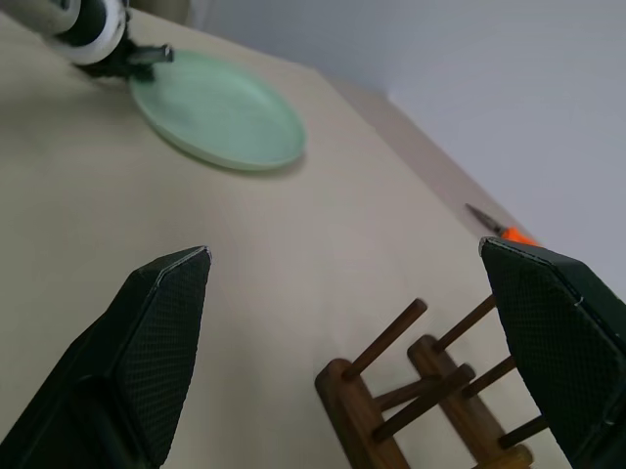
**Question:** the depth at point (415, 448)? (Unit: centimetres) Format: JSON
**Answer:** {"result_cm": 24.4}

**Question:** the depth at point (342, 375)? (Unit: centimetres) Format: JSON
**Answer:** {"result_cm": 23.9}

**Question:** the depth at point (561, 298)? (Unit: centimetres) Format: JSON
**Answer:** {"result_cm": 6.9}

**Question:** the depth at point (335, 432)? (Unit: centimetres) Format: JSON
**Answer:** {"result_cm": 22.7}

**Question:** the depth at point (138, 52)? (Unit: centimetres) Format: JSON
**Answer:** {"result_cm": 35.3}

